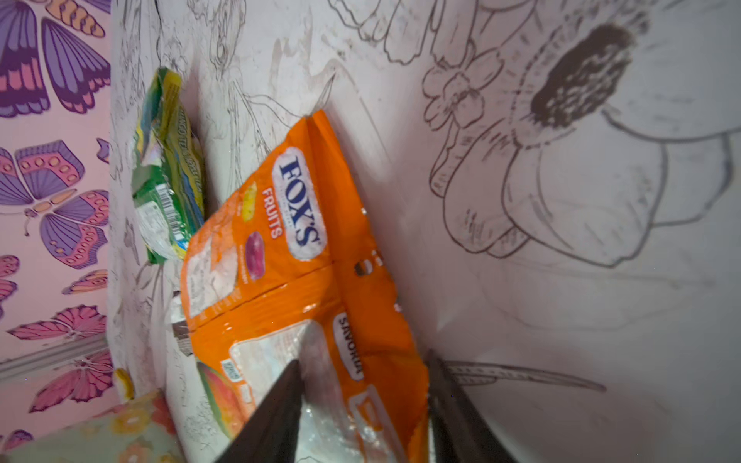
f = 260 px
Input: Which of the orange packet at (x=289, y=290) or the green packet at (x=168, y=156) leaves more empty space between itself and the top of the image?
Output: The orange packet.
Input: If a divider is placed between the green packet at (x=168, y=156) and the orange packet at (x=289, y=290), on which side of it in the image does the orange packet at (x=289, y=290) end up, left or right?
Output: Right.
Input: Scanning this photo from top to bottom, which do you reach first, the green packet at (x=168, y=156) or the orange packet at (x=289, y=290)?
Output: The green packet.
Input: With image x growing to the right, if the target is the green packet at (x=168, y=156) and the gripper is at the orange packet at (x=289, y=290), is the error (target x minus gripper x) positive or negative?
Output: Negative.
